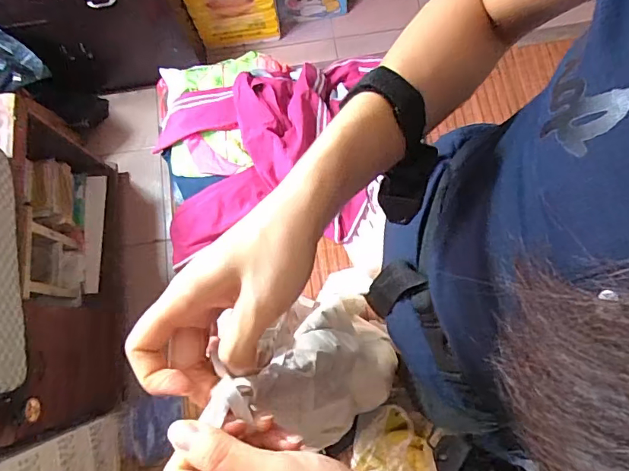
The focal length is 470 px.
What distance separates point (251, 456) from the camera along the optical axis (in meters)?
0.249

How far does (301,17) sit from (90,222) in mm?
1160

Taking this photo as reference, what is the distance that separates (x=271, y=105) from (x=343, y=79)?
0.790 ft

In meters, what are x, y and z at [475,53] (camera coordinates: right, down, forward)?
(0.124, -0.141, 0.352)

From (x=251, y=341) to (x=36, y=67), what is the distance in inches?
63.98

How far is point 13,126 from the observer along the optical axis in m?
1.208

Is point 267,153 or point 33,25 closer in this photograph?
point 267,153

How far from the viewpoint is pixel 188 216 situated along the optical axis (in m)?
1.278

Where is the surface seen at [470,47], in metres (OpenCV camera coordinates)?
(0.119, -0.144, 0.348)

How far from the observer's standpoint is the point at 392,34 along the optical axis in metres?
1.844

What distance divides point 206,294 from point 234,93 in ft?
3.849

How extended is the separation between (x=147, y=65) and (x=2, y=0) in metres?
0.542

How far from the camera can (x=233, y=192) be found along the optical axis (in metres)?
1.284

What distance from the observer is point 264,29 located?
182.7 cm

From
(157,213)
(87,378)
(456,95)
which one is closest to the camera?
(456,95)

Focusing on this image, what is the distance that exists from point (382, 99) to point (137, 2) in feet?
4.852

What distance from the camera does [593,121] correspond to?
17.7cm

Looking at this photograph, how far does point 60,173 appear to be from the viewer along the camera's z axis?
1.608 m

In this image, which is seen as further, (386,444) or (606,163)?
(386,444)

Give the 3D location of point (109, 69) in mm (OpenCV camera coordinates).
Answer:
(-797, -649, 1776)

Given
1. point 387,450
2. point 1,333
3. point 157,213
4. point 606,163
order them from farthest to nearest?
point 157,213 → point 387,450 → point 1,333 → point 606,163

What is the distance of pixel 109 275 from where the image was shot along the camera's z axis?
1706 millimetres
